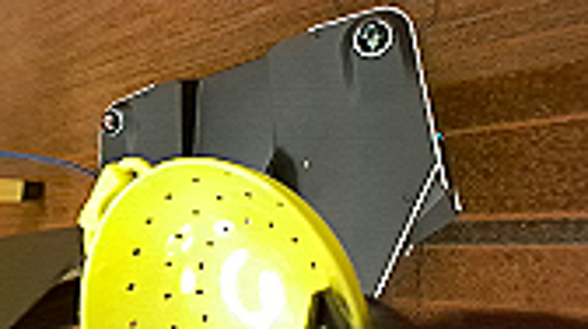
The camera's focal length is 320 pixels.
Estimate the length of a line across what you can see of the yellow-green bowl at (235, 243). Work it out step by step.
Real size ~ 10.3 cm
Edges: (92, 243), (337, 243)
Size in pixels = 337 - 92 = 245 px
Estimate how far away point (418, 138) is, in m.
0.412
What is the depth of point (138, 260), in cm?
14.2
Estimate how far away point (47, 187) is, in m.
0.988
